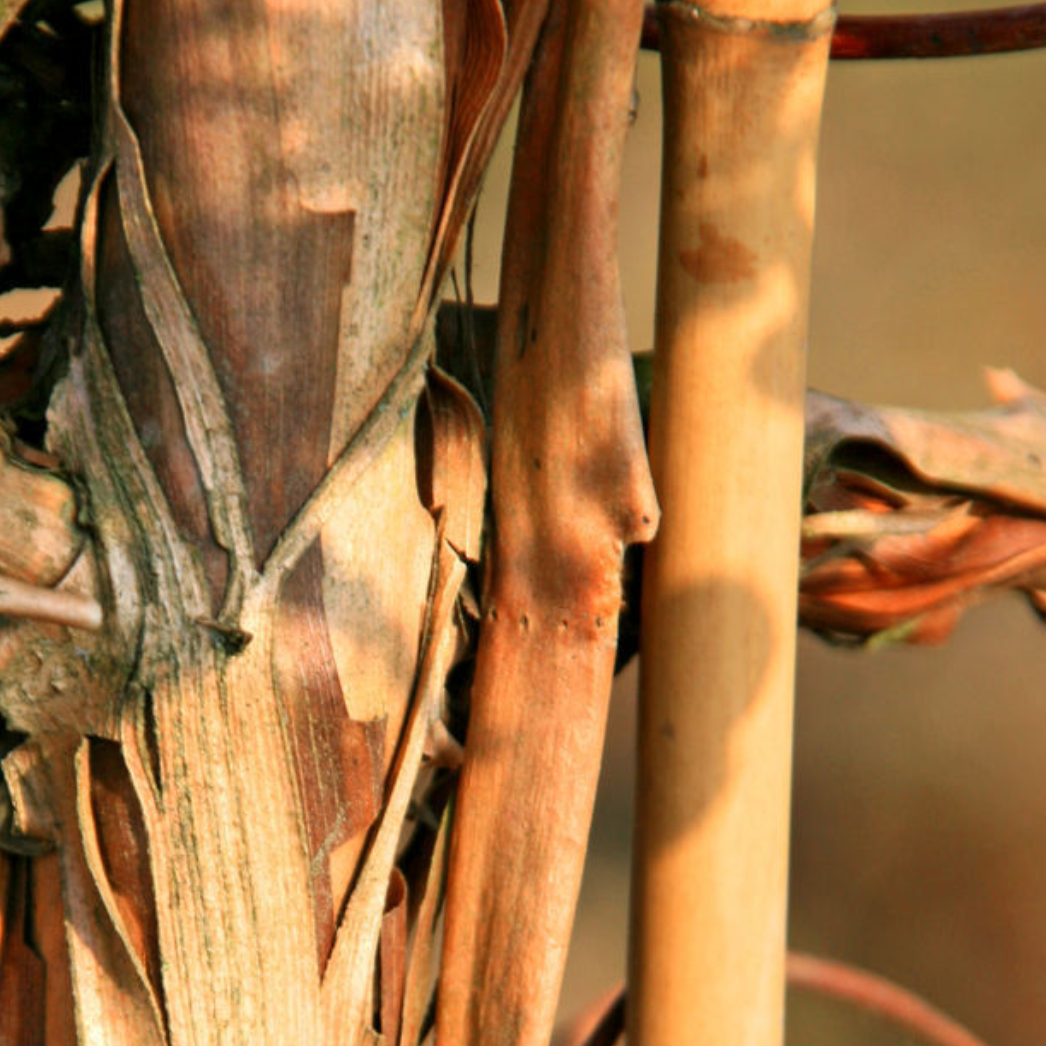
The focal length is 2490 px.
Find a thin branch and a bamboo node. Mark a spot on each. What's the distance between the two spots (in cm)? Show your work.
Thin branch: pixel (535, 593), depth: about 20.7 cm
Bamboo node: pixel (744, 23), depth: about 20.6 cm
Difference in the image plane: about 5.0 cm
Depth difference = 20.7 - 20.6 = 0.1 cm
Total distance = sqrt(difference in the image plane^2 + depth difference^2) = sqrt(5.0^2 + 0.1^2) = 5.0 cm
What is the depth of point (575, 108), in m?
0.201
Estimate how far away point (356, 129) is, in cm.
19.6
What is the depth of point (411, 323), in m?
0.200
